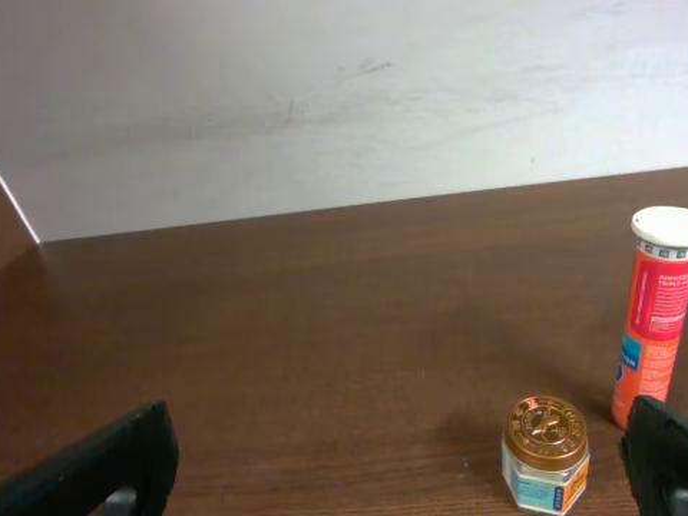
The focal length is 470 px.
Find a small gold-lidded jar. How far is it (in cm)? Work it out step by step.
Pixel: (543, 437)
Edges: (502, 455), (588, 455)
Apparent size = 588 - 502 = 86 px
Physical size ≈ 4.1 cm
Distance = focal length * physical size / apparent size = 470 * 4.1 / 86 = 22.4 cm
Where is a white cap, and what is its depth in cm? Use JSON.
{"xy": [668, 227], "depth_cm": 21.9}
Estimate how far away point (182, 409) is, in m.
0.344
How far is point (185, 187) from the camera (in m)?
0.640
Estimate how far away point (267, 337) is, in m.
0.409
